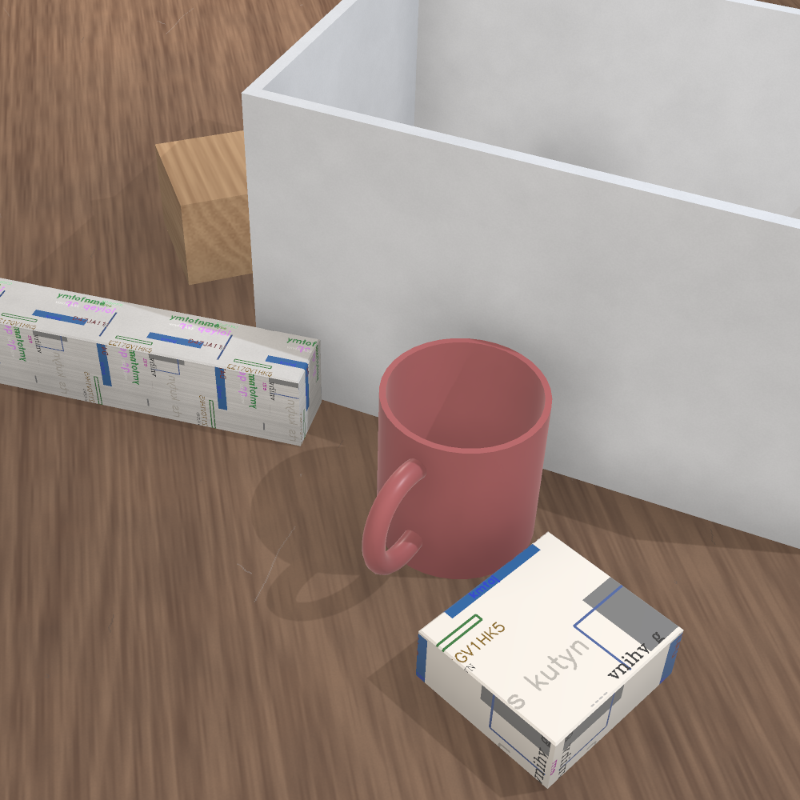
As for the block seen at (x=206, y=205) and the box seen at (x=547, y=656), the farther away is the block.
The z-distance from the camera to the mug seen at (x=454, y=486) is 543 mm.
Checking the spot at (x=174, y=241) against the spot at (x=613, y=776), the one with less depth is the spot at (x=613, y=776).
